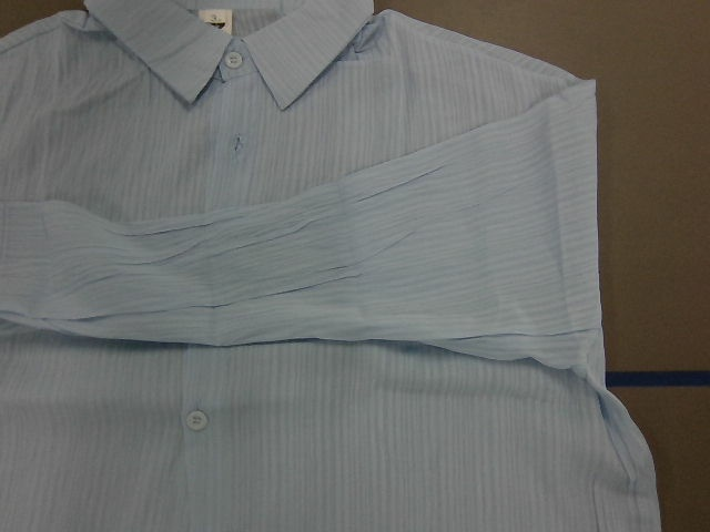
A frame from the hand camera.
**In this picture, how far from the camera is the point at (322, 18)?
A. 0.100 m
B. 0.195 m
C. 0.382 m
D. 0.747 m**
C

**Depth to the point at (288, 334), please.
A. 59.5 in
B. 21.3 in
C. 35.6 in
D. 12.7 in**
D

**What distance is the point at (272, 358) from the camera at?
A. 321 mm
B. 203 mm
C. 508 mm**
A

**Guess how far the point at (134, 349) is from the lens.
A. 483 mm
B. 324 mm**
B

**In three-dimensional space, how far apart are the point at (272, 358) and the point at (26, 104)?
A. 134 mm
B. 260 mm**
B

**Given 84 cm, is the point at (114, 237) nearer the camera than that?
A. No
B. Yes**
B

